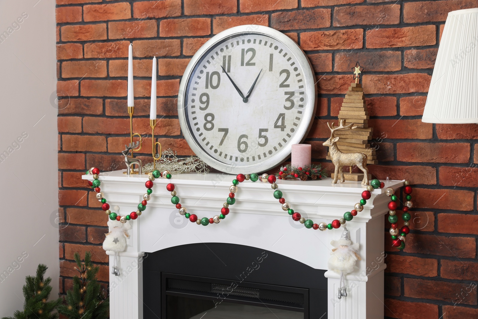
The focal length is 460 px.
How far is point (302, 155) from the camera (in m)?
1.67
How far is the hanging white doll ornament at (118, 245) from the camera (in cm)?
184.6
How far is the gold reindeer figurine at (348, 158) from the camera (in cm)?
154.1
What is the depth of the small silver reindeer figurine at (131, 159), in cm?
183.2
